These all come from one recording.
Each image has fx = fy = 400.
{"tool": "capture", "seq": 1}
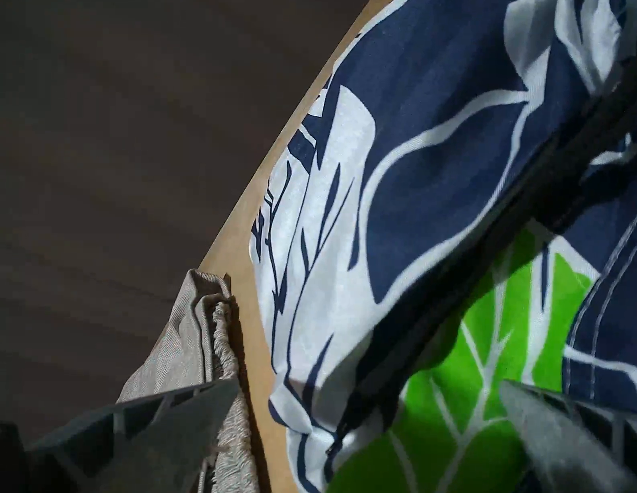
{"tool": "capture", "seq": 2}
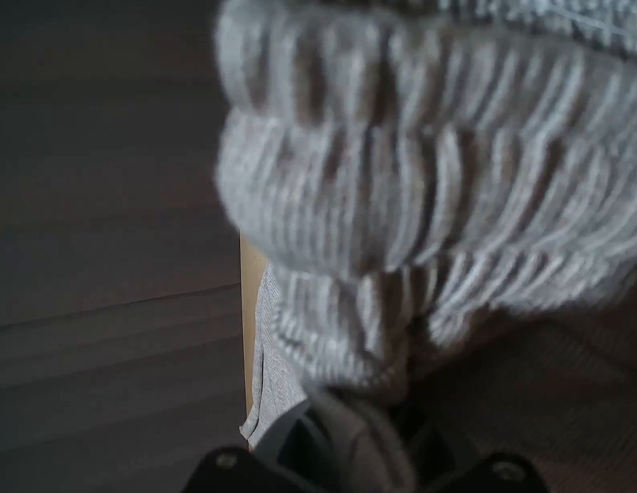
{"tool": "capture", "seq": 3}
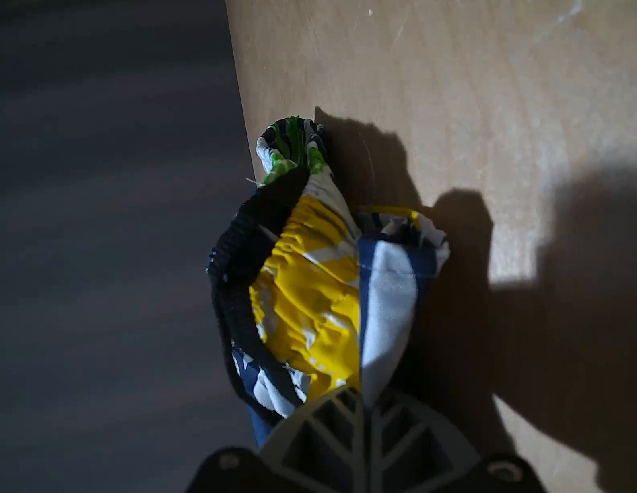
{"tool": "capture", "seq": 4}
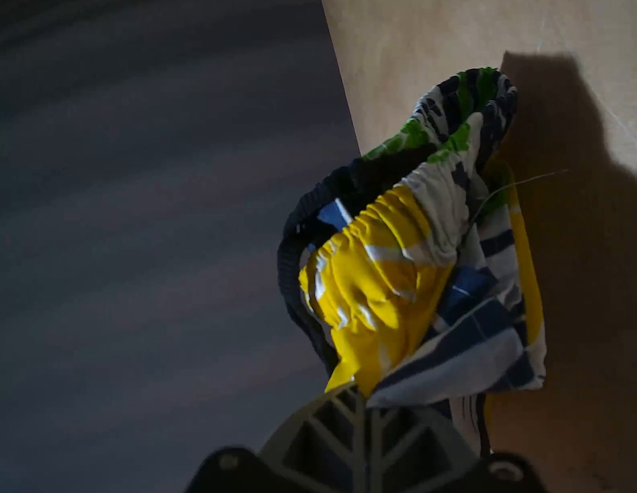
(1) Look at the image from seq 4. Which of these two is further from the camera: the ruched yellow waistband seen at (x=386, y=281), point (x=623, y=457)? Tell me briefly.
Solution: Point (x=623, y=457), it's more distant.
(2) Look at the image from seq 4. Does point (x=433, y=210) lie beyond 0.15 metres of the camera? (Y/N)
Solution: N.
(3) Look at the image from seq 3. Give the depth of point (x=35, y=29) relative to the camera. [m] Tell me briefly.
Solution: 0.77 metres, roughly.
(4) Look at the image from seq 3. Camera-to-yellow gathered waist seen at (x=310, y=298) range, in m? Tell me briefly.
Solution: It's 0.12 metres away.
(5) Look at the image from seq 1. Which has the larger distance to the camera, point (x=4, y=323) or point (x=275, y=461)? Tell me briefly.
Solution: Point (x=4, y=323).
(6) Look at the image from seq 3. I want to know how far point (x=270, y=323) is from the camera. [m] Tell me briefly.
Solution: Somewhere near 0.13 metres.
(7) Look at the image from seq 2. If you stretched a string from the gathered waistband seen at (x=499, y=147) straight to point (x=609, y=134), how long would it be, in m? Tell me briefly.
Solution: approx 0.02 metres
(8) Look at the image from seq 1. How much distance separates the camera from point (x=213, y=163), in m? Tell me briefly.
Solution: Its depth is about 0.89 metres.
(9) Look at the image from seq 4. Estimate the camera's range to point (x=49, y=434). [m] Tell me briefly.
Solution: Depth: 0.86 metres.
